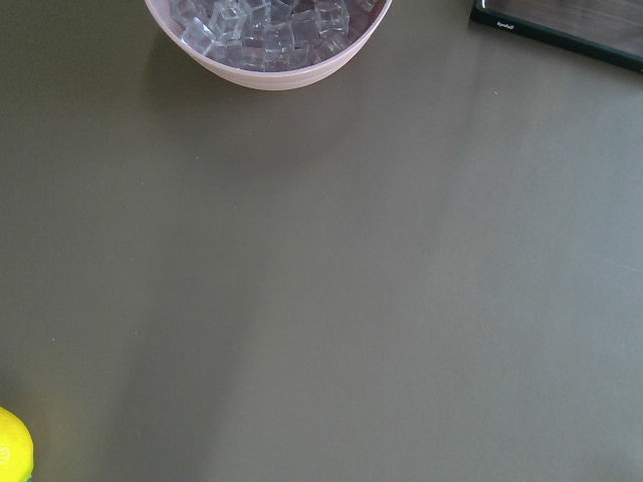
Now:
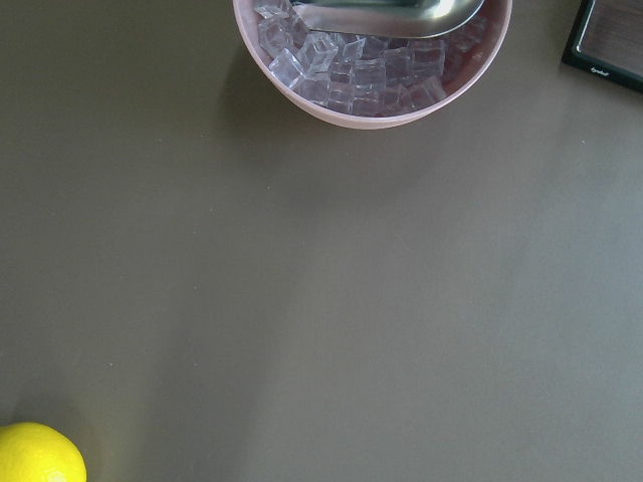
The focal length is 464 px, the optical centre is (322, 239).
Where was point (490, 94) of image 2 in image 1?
[405, 55]
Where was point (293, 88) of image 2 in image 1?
[207, 55]
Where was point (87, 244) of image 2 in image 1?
[23, 225]
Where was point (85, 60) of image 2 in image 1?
[12, 49]
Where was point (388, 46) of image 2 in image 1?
[294, 10]
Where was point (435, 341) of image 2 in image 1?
[368, 292]
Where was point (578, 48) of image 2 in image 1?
[483, 5]
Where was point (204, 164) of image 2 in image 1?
[133, 139]
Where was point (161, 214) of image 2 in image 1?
[93, 190]
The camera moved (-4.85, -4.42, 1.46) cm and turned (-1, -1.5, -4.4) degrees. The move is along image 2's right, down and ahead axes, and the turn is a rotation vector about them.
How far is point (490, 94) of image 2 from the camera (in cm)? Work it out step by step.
In image 1: (405, 55)
Lens distortion: small
With the camera's turn undone = (405, 55) rotated by (1, 1.5, 4.4) degrees = (433, 52)
Parallax in x = 433 - 490 = -57 px
Pixels from centre = 433 - 322 = 111 px
Depth = (focal length * move right - pixels from centre * move ahead) / parallax = (464 * (-4.85) - 111 * 1.46) / (-57) = (-2250.4 - 162.06) / (-57) = -2412.46 / (-57) = 42.3 cm
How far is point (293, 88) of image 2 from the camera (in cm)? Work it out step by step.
In image 1: (207, 55)
Lens distortion: small
With the camera's turn undone = (207, 55) rotated by (1, 1.5, 4.4) degrees = (234, 39)
Parallax in x = 234 - 293 = -59 px
Pixels from centre = 234 - 322 = -88 px
Depth = (focal length * move right - pixels from centre * move ahead) / parallax = (464 * (-4.85) - (-88) * 1.46) / (-59) = (-2250.4 - (-128.48)) / (-59) = -2121.92 / (-59) = 36.0 cm
